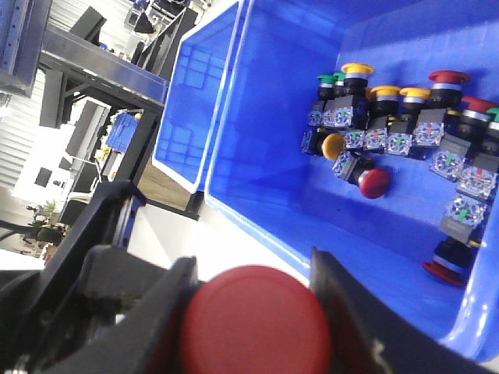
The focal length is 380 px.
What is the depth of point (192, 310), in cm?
9.5
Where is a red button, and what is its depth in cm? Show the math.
Pixel: (253, 321)
Opposite edges: (184, 319), (327, 319)
Apparent size = 327 - 184 = 143 px
Real size ≈ 3.5 cm
Distance = focal length · real size / apparent size = 380 · 3.5 / 143 = 9.3 cm
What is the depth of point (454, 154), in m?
0.358
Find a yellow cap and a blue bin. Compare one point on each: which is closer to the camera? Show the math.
Yellow cap: at (357, 68), depth ≈ 46.6 cm
Blue bin: at (205, 58), depth ≈ 96.0 cm
Comparison: 46.6 < 96.0
Closer: yellow cap
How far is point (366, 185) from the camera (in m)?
0.448
